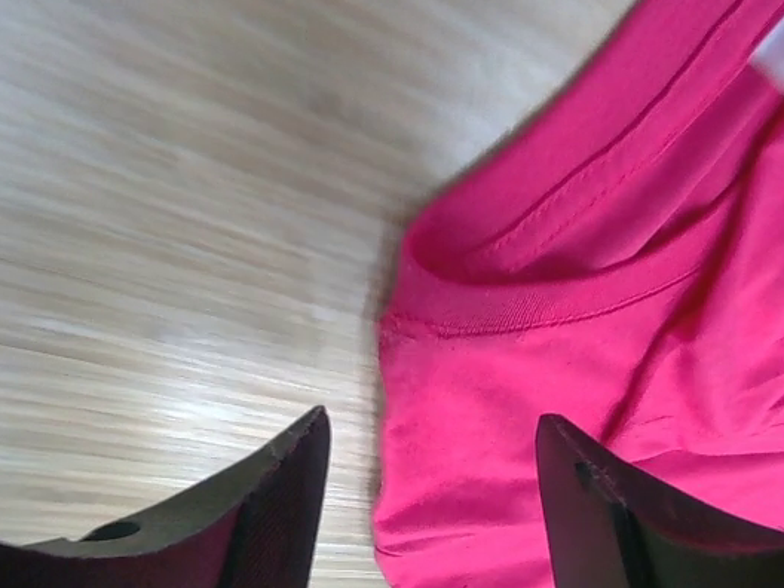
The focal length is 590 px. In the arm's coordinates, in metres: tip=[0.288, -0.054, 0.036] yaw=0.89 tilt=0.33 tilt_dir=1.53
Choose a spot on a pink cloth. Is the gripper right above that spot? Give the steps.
Pink cloth: at (683, 273)
Spot straight below the gripper: (414, 358)
Error right in the picture ≈ 0.083 m
Error up in the picture ≈ 0.015 m
Picture right, in the arm's axes = (cos(yaw), sin(yaw)) = (cos(0.89), sin(0.89)) = (0.629, 0.777)
Picture up, in the arm's axes = (-sin(yaw), cos(yaw)) = (-0.777, 0.629)
Move = error right * picture right + error up * picture up = 0.083 * (0.629, 0.777) + 0.015 * (-0.777, 0.629) = (0.041, 0.074) m
Target = tip + move = (0.288, -0.054) + (0.041, 0.074) = (0.329, 0.020) m
Length of the move = sqrt(0.041^2 + 0.074^2) = 0.085 m
Lined up (within 0.02 m)? 0.085 >= 0.02, so no
